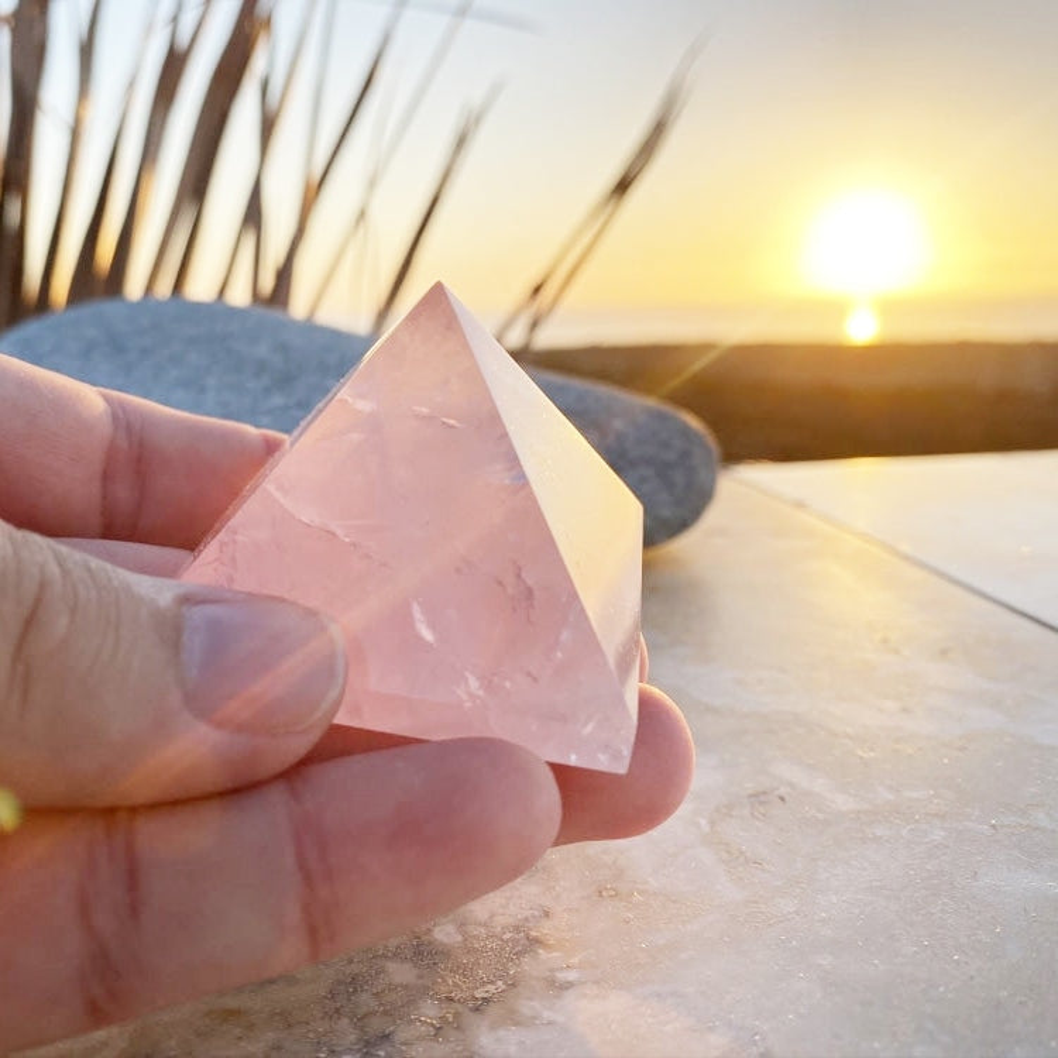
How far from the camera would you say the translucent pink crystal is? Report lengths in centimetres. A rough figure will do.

I'd estimate 14cm.

